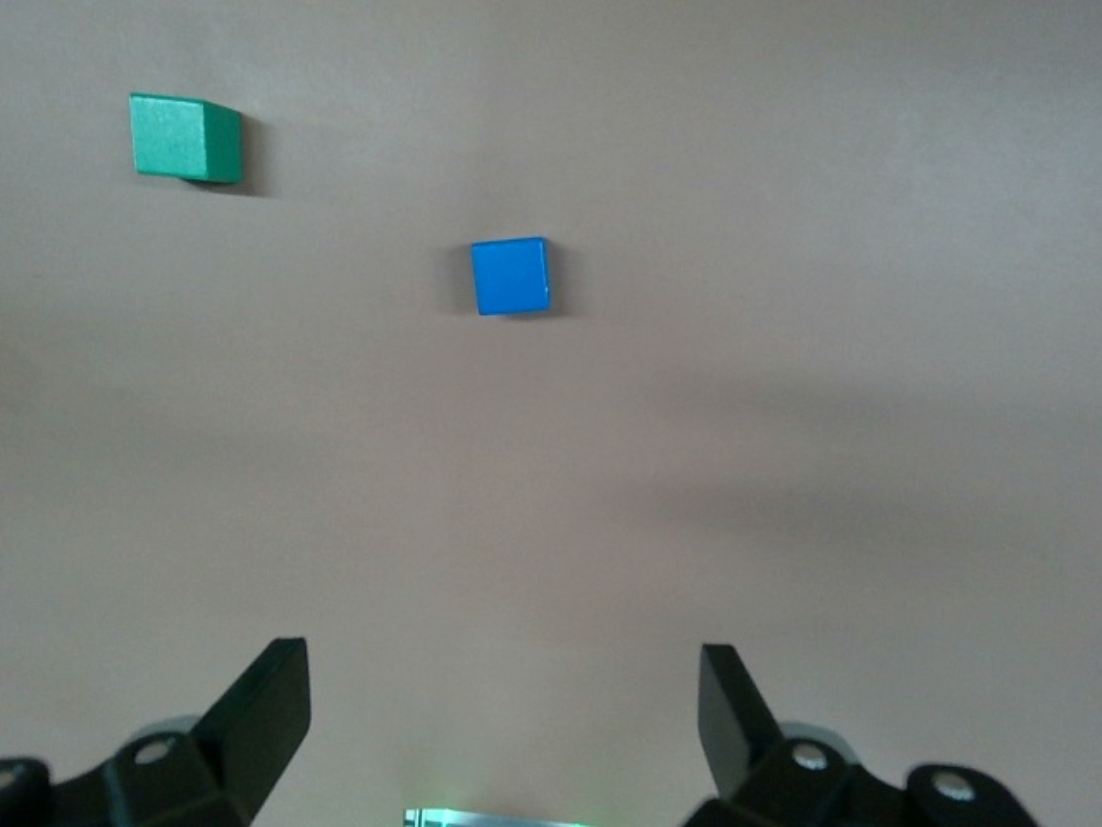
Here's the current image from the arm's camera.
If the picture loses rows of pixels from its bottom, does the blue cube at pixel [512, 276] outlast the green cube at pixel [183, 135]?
no
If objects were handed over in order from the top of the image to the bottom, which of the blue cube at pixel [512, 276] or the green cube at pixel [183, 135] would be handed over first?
the green cube
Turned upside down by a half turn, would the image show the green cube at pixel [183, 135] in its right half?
yes
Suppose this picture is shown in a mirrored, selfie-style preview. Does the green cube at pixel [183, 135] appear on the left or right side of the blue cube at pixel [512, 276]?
right
